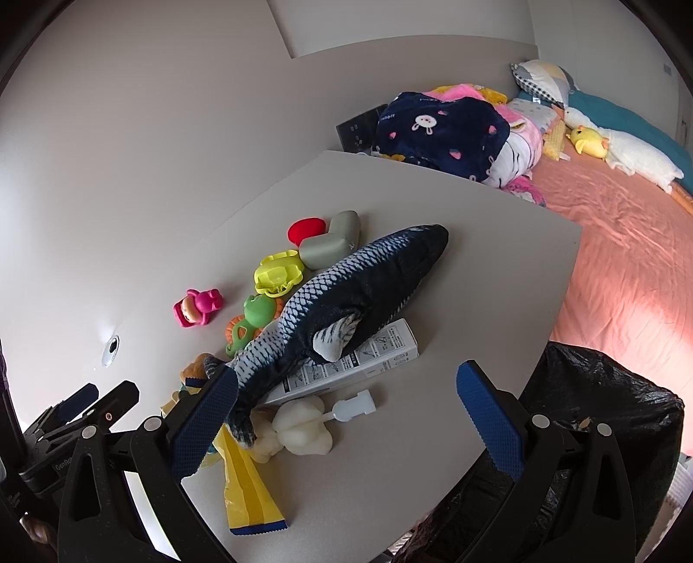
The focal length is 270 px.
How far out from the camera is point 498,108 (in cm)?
52.6

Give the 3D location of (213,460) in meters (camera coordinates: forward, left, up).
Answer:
(0.183, 0.123, -0.155)

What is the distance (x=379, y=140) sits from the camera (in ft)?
1.700

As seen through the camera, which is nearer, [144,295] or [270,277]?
[270,277]

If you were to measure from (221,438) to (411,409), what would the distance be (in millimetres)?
144

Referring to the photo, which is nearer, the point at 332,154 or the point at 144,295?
the point at 144,295

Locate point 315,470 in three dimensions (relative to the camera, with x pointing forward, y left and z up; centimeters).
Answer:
(16.6, 2.4, -13.4)

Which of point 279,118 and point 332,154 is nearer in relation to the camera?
point 279,118

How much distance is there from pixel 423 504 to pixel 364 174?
420 millimetres

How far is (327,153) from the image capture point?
1.595 feet

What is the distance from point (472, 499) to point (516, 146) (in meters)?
0.755

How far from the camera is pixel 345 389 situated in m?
0.201

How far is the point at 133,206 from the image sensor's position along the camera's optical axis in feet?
0.982

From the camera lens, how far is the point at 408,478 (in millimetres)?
147

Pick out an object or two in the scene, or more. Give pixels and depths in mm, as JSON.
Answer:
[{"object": "blue-grey scaled plush fish", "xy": [346, 295], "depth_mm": 170}, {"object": "small white plastic clip", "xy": [353, 405], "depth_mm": 181}, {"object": "crumpled white foam wad", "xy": [302, 428], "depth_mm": 167}]

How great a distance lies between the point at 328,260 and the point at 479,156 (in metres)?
0.357

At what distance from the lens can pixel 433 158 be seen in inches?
17.24

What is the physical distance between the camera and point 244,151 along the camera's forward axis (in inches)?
15.34
